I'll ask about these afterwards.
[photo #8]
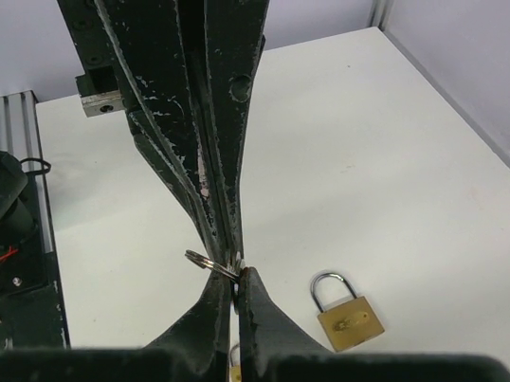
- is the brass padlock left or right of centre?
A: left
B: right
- B
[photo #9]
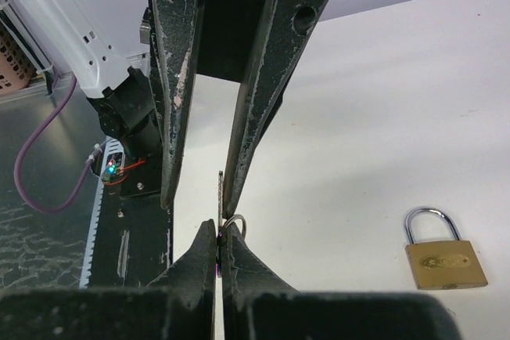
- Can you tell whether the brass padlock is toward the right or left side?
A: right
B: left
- A
